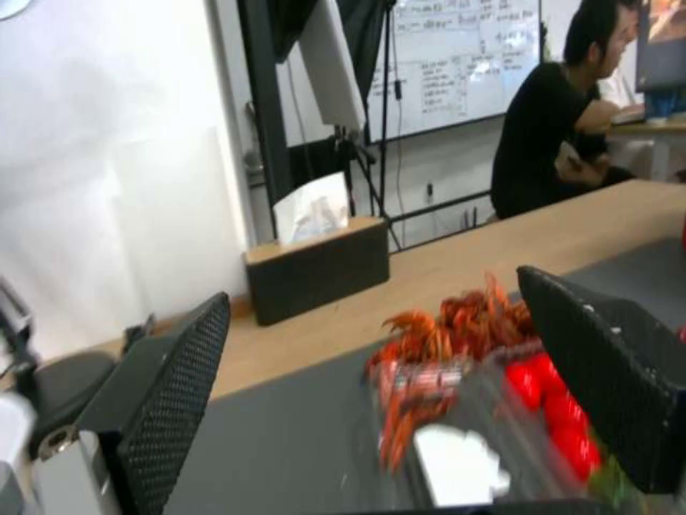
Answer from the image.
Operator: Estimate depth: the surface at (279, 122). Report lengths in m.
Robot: 0.70
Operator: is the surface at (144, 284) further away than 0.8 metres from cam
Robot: No.
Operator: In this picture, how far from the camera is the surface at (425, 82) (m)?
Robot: 2.57
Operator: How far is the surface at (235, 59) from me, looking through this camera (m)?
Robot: 2.32
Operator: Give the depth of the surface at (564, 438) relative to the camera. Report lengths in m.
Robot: 0.24
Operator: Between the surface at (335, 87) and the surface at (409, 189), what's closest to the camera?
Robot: surface at (335, 87)
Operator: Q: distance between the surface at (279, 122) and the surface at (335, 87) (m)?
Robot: 0.57
